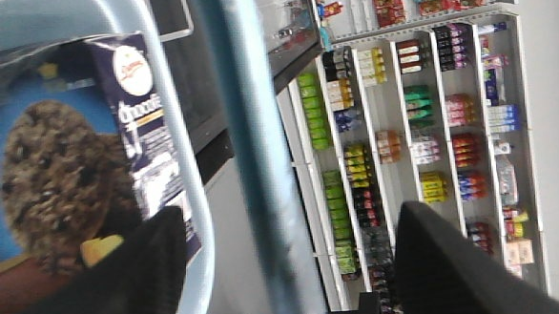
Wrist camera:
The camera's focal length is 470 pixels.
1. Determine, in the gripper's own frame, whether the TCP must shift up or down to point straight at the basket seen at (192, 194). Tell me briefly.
It's down in the gripper's frame.
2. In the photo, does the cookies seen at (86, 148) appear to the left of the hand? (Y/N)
Y
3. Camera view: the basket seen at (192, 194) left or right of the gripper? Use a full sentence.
To reach the basket seen at (192, 194), the hand has to go left.
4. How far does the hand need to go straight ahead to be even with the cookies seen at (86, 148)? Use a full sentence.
Projected onto the approach axis, the distance from the fingertips to the cookies seen at (86, 148) comes to 91 millimetres.
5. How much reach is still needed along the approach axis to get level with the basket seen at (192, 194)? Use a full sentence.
Counting only the direction the gripper points, the basket seen at (192, 194) is ahead of the jaw tips by 117 millimetres.
